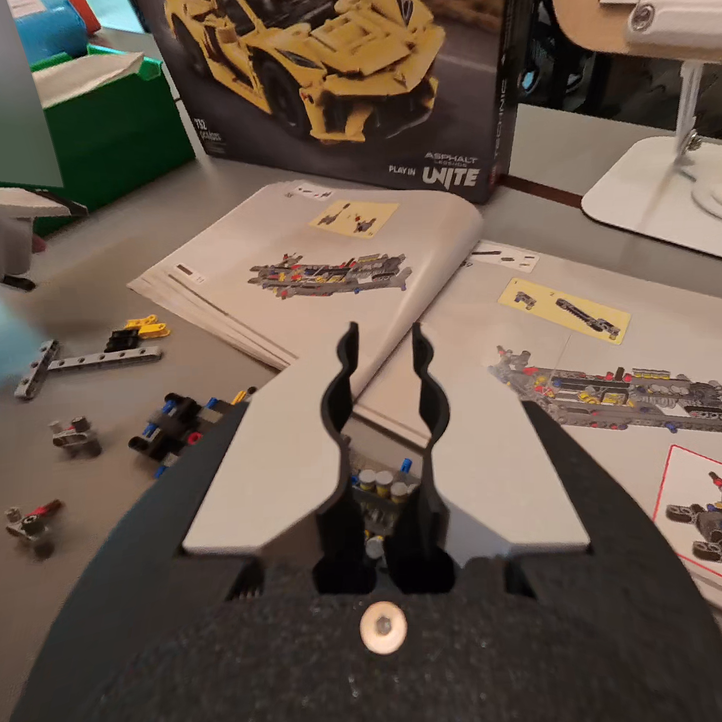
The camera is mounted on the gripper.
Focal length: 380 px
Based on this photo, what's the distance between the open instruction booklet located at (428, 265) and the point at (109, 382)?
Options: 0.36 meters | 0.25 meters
0.25 meters
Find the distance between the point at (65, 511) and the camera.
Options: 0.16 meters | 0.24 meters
0.24 meters
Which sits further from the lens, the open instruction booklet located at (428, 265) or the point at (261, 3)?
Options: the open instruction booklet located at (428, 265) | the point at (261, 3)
the point at (261, 3)
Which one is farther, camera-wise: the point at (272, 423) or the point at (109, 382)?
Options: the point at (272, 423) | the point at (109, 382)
the point at (109, 382)
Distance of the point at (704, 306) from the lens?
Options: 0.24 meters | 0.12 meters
0.24 meters
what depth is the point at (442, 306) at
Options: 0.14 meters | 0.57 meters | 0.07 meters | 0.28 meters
0.28 meters
